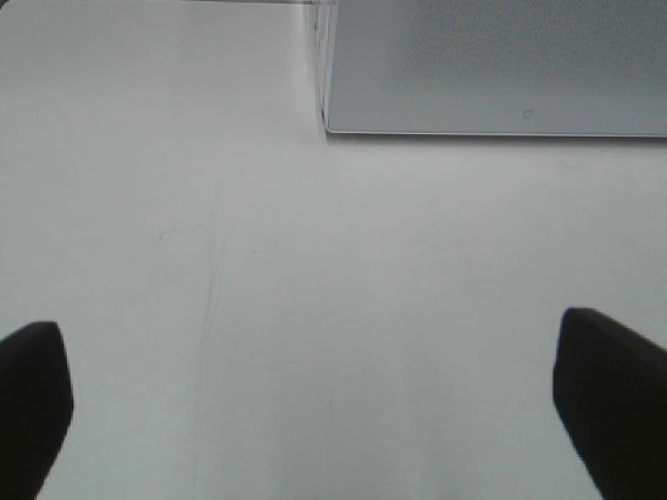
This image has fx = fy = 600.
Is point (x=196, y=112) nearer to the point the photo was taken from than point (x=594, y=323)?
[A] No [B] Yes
A
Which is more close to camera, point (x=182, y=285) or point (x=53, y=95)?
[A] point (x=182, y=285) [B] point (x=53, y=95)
A
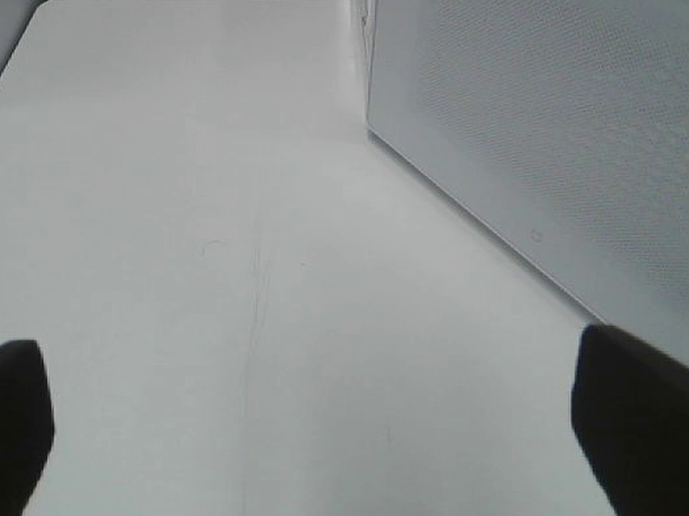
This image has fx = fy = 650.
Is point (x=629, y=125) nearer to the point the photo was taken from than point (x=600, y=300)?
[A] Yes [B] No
A
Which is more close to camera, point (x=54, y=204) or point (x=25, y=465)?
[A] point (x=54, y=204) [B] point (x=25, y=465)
B
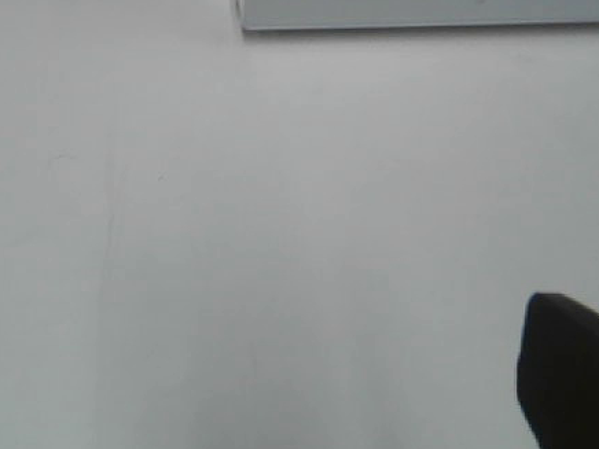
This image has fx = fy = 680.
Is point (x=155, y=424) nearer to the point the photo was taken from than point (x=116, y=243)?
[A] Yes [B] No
A
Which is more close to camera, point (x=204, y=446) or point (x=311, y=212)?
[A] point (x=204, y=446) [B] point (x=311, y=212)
A
